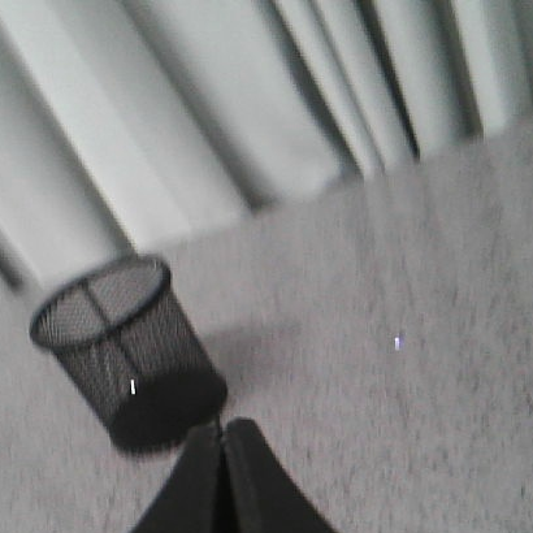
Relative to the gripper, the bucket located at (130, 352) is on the left.
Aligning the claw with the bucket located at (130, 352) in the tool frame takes 48 millimetres to the left and 76 millimetres down.
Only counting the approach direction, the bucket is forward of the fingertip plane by 212 millimetres.
